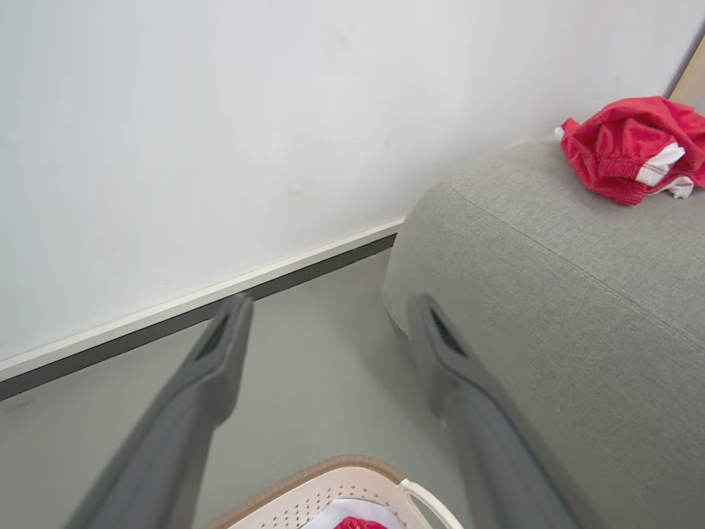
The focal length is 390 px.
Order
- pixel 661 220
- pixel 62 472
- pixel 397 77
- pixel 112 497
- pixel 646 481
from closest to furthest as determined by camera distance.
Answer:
1. pixel 112 497
2. pixel 646 481
3. pixel 661 220
4. pixel 62 472
5. pixel 397 77

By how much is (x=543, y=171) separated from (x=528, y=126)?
0.581m

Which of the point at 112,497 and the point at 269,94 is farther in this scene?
the point at 269,94

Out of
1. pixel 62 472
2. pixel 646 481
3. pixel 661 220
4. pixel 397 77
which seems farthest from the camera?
pixel 397 77

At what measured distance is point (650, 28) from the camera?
41.08 inches

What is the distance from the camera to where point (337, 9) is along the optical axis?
20.49 inches

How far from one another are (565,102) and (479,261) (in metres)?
0.796

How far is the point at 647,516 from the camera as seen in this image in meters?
0.363

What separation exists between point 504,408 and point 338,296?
0.718m

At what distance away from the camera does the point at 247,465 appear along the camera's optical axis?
0.511m

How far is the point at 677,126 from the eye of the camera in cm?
38.8

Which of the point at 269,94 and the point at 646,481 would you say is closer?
the point at 646,481

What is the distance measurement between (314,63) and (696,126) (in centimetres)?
45.1

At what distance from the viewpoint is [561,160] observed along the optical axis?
503 millimetres

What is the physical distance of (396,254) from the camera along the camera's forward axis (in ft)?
1.852

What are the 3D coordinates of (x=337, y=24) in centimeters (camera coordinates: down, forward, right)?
(-33.2, 53.3, -2.0)

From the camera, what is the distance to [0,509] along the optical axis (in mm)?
421

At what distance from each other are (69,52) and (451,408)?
0.492m

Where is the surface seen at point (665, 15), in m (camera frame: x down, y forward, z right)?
(-0.659, 1.046, 0.827)

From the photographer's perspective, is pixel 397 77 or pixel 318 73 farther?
pixel 397 77

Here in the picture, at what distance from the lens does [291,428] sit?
0.560m

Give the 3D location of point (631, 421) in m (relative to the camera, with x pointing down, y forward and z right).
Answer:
(0.142, 0.353, 0.250)

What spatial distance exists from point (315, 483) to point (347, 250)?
1.659 feet
